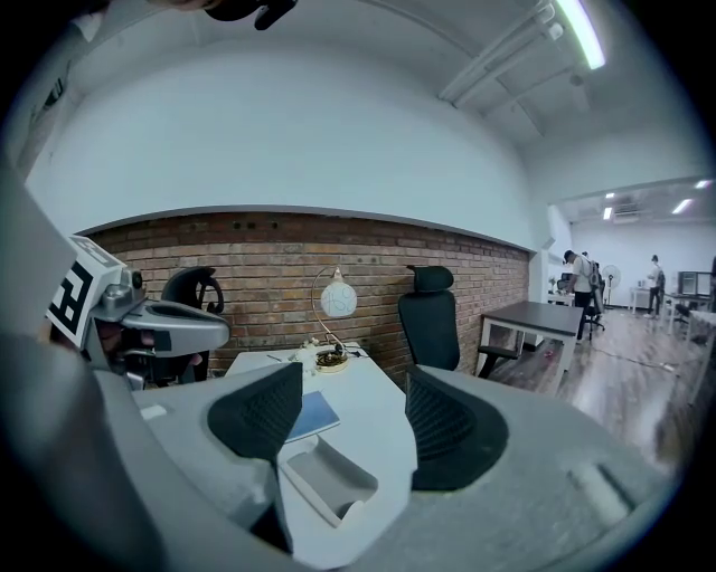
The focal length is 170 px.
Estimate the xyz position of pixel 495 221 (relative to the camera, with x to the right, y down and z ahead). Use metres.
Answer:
(1.230, -0.553, 1.177)

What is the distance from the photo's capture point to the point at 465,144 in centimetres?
105.8

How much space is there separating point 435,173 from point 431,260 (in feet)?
1.928

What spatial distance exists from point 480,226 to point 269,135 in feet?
4.892

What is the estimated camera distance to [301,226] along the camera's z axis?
819 millimetres

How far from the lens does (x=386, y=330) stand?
0.999 meters

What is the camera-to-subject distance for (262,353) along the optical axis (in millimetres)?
728

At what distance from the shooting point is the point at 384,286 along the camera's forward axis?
980 mm

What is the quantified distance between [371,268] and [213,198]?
854 millimetres

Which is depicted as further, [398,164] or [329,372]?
[398,164]

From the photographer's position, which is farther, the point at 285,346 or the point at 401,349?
the point at 401,349

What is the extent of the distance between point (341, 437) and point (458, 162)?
169.0 centimetres

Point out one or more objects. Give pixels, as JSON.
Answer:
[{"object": "case", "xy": [327, 480]}]

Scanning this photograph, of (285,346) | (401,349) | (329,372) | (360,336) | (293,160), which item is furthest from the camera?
(401,349)

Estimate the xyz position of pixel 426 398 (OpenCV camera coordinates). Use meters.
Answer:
(0.035, 0.055, 0.070)

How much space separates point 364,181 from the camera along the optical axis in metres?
0.774

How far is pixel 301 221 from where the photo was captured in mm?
817

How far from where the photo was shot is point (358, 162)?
759mm
